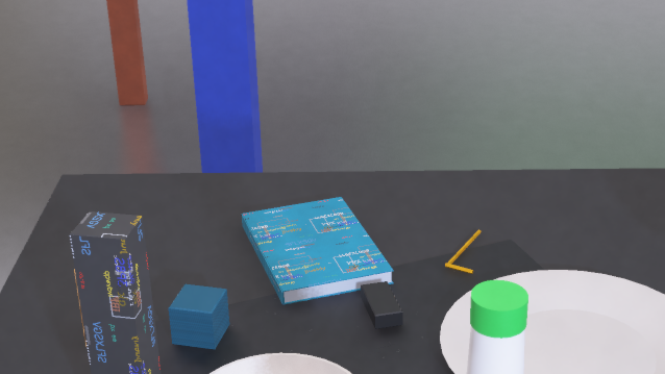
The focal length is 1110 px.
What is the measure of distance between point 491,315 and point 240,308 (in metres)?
0.58

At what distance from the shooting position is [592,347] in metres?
1.04

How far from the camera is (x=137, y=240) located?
88.9 centimetres

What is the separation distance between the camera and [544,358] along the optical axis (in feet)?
3.37

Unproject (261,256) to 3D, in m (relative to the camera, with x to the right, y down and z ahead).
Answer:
(-0.077, 0.075, 1.194)

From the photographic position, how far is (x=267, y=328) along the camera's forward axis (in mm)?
1088

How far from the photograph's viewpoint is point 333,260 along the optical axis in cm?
116.8

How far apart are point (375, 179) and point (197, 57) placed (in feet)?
4.78

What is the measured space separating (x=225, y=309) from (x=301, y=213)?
0.713 feet

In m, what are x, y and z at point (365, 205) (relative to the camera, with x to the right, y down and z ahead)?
(0.039, 0.022, 1.314)

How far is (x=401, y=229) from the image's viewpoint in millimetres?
1261

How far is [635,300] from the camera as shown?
1094 millimetres

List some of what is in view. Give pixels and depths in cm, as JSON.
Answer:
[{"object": "box", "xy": [118, 319], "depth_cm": 90.1}, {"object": "block", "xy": [199, 316], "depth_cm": 104.3}, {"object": "book", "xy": [315, 250], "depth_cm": 118.8}]

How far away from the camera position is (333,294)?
1138mm
